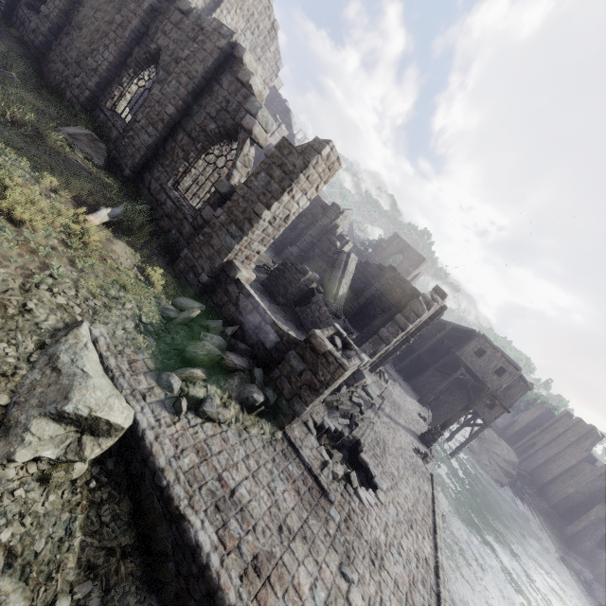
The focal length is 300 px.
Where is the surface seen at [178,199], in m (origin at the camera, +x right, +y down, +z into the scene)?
(-4.22, -3.52, 10.28)

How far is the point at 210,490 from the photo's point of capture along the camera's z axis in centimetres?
504

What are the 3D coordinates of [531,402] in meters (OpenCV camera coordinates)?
(52.36, 22.87, 69.38)

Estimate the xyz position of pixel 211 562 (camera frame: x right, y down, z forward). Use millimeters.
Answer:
(-1239, 3525, 4109)

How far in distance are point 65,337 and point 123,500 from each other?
2.65m

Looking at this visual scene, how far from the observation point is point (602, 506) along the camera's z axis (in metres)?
34.9

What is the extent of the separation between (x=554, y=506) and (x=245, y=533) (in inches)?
2106

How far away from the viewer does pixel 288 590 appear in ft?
15.6

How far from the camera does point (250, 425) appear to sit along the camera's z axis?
691cm

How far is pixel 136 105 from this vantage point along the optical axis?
18.4 m

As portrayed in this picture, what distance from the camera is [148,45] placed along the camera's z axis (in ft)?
38.0

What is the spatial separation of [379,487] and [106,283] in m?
9.59

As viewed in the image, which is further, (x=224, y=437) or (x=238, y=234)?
(x=238, y=234)

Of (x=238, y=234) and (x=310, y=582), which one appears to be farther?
(x=238, y=234)

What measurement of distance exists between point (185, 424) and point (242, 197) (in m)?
6.26

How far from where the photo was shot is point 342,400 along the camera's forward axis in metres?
11.7

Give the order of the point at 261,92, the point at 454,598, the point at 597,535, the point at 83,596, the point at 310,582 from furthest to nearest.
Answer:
the point at 597,535, the point at 454,598, the point at 261,92, the point at 310,582, the point at 83,596

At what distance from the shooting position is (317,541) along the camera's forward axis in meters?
5.97

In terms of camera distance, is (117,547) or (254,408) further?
(254,408)

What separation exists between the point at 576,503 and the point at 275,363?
5282cm

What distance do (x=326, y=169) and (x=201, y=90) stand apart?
215 inches

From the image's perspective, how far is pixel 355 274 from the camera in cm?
2738

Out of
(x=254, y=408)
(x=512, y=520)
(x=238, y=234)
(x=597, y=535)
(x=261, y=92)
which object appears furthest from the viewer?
(x=597, y=535)
